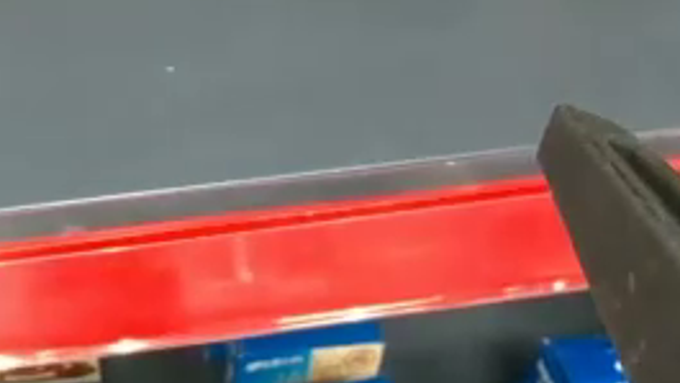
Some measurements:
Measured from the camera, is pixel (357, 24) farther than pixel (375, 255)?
Yes
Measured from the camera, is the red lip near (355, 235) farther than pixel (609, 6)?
No
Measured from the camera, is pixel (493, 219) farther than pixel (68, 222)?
Yes
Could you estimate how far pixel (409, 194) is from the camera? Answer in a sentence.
Pixel (409, 194) is at a depth of 26.9 centimeters.
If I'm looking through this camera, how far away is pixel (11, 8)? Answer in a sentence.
The camera sees pixel (11, 8) at a depth of 29.1 centimeters.
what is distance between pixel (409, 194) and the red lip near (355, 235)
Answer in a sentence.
The distance separating pixel (409, 194) and the red lip near (355, 235) is roughly 2.2 centimeters.
